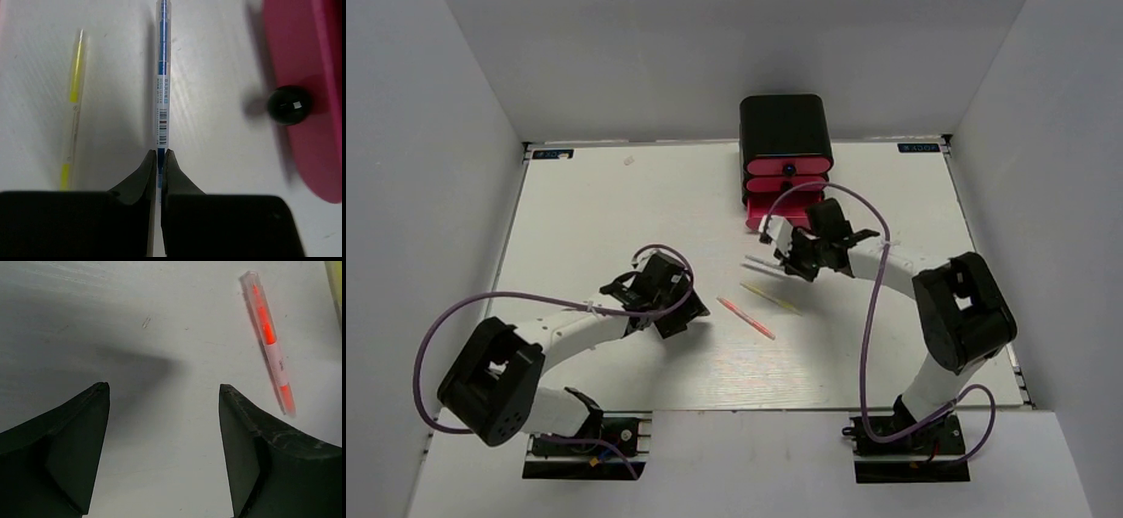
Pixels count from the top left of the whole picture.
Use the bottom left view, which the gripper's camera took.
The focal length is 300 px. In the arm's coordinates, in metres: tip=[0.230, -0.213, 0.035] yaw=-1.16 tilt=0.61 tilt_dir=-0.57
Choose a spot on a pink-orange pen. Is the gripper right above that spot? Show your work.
Pink-orange pen: pixel (269, 342)
Where the gripper would land: (142, 367)
Gap right in the image: about 0.091 m
Gap up in the image: about -0.008 m, ignoring height (the point only appears above the landing spot because of the viewpoint)
Image right, in the arm's axes = (cos(yaw), sin(yaw)) = (cos(-1.16), sin(-1.16)) = (0.399, -0.917)
Image up, in the arm's axes = (-sin(yaw), cos(yaw)) = (0.917, 0.399)
Move = gap right * image right + gap up * image up = 0.091 * (0.399, -0.917) + (-0.008) * (0.917, 0.399) = (0.029, -0.087) m
New position = tip + move = (0.230, -0.213) + (0.029, -0.087) = (0.259, -0.300) m
Distance to move = sqrt(0.029^2 + (-0.087)^2) = 0.092 m
Lined up (within 0.02 m)? 0.092 >= 0.02, so no
